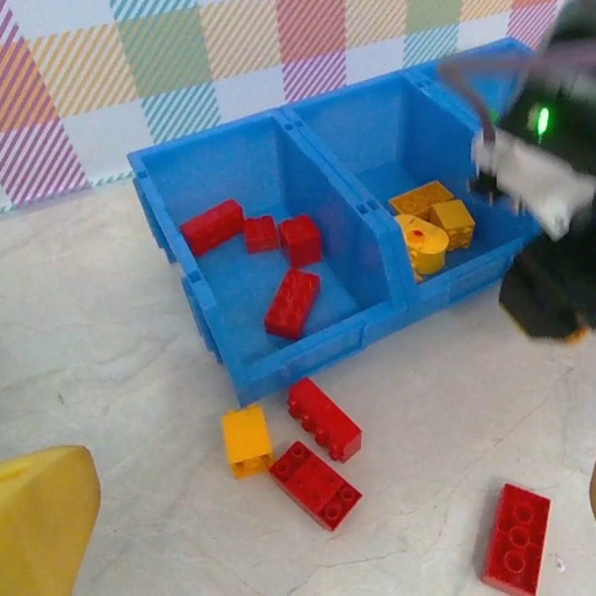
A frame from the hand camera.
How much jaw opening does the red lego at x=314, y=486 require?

0.032 metres

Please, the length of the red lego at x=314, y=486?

0.062 metres

